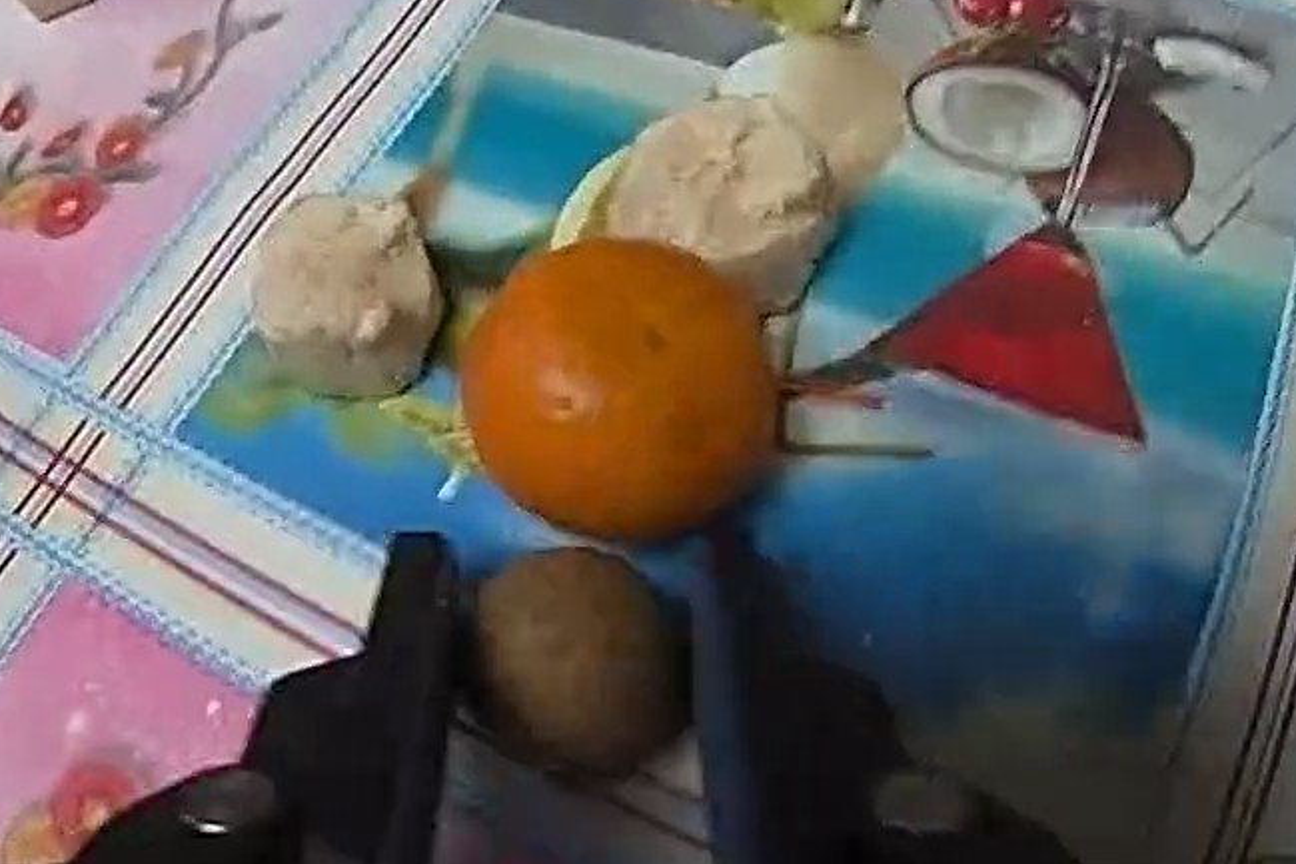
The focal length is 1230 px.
Does the bright orange tangerine have a width above 2 centimetres? Write 1 for yes and 0 for no.
Answer: 1
Tell me whether the small round brown fruit at (580, 661) needs to go down or up in the image to reach the bright orange tangerine.
Answer: up
